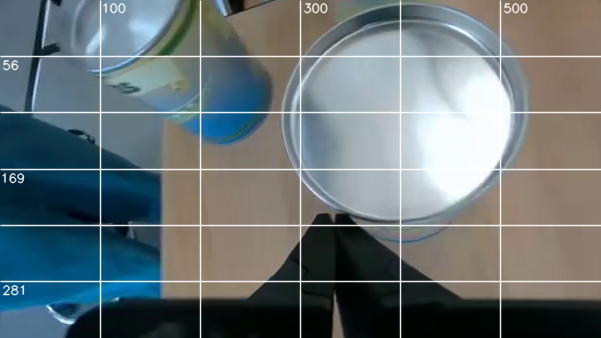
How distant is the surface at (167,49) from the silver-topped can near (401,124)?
3.9 inches
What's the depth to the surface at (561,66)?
12.0 inches
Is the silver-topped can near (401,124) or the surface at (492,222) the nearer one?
the silver-topped can near (401,124)
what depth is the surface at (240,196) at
8.0 inches
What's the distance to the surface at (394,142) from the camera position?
4.3 inches
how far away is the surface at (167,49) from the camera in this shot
5.4 inches
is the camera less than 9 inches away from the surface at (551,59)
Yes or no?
no
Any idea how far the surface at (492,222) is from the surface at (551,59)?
6.6 inches
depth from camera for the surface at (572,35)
12.1 inches
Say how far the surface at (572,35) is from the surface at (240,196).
13.6 inches
